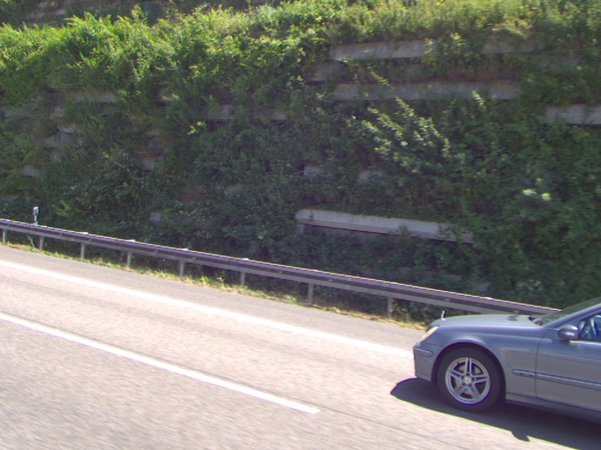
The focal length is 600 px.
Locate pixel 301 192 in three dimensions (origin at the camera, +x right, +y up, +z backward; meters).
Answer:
(0.03, 0.90, -17.53)

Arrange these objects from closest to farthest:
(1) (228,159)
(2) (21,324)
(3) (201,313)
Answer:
(2) (21,324)
(3) (201,313)
(1) (228,159)

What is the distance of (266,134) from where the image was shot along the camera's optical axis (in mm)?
18621

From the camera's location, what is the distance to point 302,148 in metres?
18.0

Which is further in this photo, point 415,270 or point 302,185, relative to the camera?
point 302,185

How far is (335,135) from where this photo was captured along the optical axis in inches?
696

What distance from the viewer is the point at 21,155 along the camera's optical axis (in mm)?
24880

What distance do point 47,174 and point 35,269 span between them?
10.6 meters

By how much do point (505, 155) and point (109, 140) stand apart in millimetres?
14270

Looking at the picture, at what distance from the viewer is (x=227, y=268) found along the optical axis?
587 inches

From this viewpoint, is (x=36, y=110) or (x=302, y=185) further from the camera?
(x=36, y=110)

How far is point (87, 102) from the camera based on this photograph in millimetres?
23159

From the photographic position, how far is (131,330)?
7.93m

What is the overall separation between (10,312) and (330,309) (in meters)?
7.10

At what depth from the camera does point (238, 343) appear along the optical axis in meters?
7.98

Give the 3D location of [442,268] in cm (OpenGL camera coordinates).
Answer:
(362, -107, -1532)

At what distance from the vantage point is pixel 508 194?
1489cm

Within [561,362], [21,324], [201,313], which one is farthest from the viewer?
[201,313]

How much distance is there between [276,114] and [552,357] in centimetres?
1459

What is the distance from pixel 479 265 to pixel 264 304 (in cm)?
569

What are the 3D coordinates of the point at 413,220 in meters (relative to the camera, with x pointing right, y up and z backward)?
(3.00, 0.11, -16.06)

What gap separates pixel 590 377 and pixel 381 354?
351 cm

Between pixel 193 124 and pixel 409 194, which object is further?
pixel 193 124
